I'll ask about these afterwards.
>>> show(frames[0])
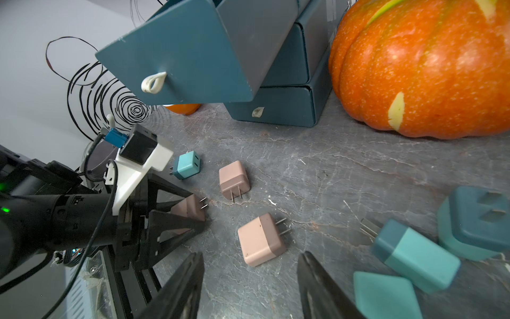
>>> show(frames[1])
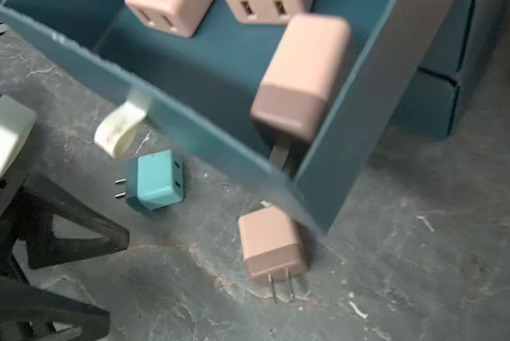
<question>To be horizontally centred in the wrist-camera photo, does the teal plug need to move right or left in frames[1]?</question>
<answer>Right.</answer>
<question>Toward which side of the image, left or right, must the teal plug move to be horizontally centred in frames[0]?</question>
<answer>Left.</answer>
